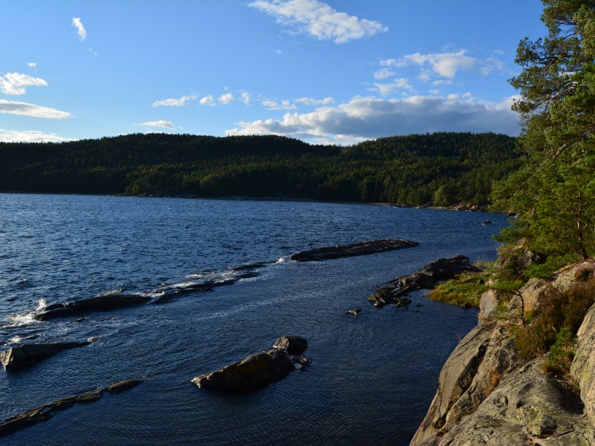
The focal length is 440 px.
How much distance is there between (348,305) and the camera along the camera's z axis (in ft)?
132

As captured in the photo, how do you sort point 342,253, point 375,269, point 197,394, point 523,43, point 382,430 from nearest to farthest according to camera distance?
1. point 382,430
2. point 197,394
3. point 523,43
4. point 375,269
5. point 342,253

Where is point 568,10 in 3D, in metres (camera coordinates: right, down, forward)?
(17.06, -13.36, 27.44)

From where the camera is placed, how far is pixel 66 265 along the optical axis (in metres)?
58.3

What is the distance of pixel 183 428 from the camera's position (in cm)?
2031

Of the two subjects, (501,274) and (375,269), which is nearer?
(501,274)

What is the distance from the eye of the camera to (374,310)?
126ft

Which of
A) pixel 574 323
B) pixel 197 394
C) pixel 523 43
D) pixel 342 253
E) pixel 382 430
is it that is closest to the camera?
pixel 574 323

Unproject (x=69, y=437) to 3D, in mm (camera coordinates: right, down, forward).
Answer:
(-10052, 9484, 19753)

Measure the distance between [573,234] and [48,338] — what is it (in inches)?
1341

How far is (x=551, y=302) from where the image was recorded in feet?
54.8

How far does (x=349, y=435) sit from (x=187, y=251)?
5581 cm

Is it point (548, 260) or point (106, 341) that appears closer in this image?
point (548, 260)

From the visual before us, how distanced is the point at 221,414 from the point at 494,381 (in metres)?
12.7

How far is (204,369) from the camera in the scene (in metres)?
26.3

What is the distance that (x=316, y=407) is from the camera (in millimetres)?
21937

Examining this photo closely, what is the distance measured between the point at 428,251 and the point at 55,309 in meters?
56.9

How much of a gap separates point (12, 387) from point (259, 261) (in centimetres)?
4079

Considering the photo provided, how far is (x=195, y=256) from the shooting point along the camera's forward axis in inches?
2633

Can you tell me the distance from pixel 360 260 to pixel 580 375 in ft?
176

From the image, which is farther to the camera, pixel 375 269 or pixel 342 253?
pixel 342 253

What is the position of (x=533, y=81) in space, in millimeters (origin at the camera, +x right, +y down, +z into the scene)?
(15840, -9474, 29345)

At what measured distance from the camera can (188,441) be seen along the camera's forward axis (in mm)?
19412
